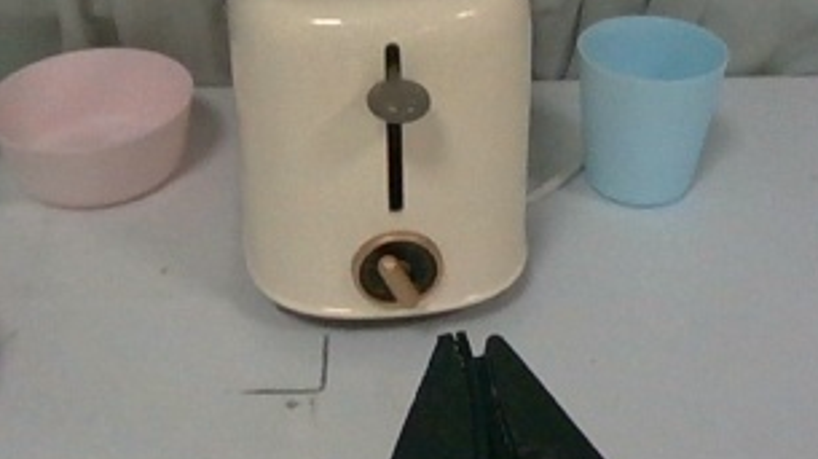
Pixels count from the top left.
If you stood facing the lens, would the cream toaster be on your right compared to the light blue cup? Answer: Yes.
After rotating the photo 90 degrees clockwise, is the light blue cup higher or lower than the cream toaster? Answer: Lower.
